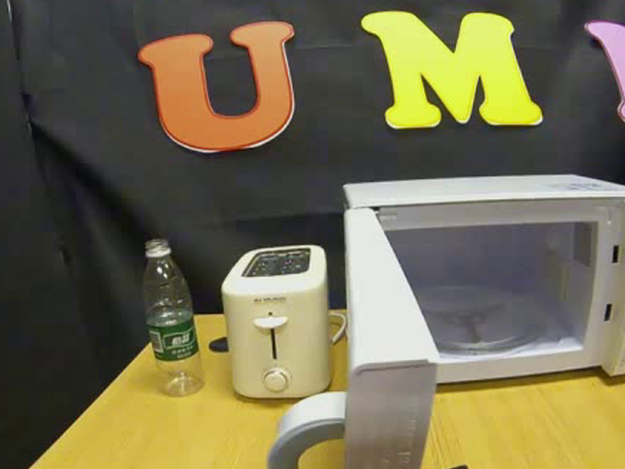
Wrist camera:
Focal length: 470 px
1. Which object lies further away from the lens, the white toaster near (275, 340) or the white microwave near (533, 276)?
the white microwave
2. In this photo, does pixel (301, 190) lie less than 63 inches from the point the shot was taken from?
yes
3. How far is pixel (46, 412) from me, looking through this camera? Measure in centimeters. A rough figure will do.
71 centimeters
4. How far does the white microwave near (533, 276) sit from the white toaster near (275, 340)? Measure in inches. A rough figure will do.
16 inches
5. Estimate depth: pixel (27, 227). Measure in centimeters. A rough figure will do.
72 centimeters
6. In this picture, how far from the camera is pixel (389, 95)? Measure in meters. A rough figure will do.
0.86 meters
